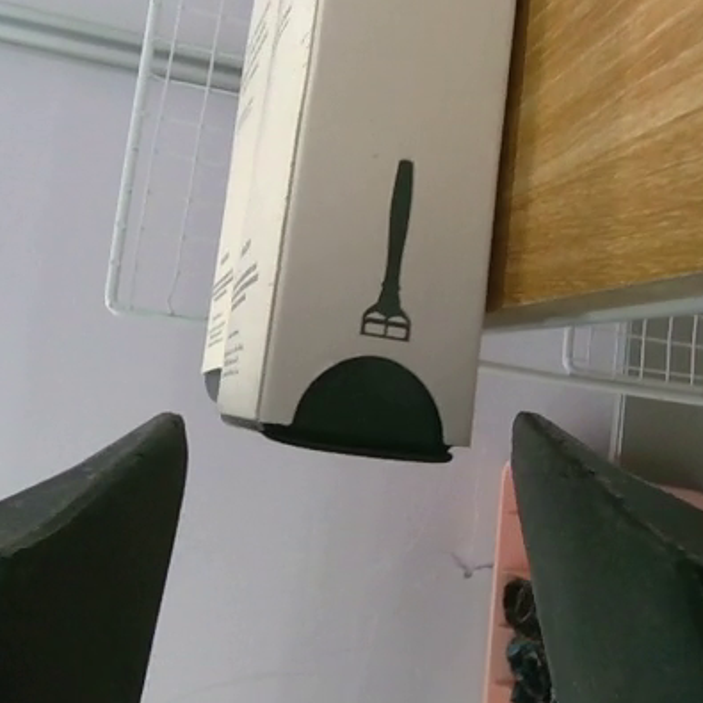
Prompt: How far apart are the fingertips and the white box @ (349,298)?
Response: The white box @ (349,298) is 51 mm away.

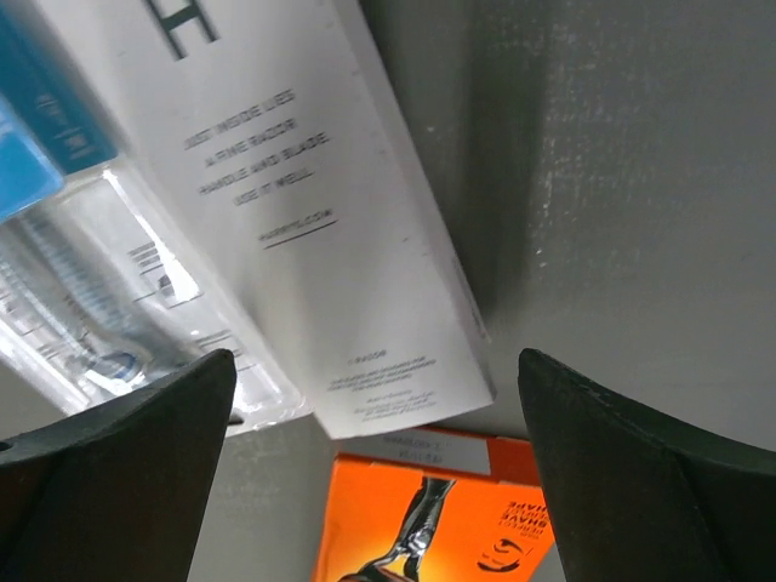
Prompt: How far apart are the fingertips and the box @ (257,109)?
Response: The box @ (257,109) is 81 mm away.

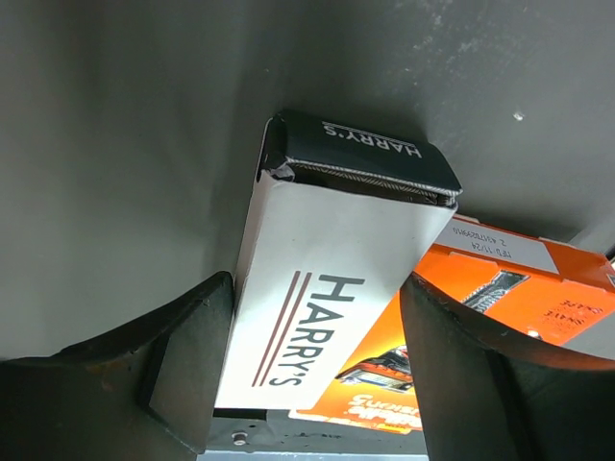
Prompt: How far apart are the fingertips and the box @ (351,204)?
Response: The box @ (351,204) is 53 mm away.

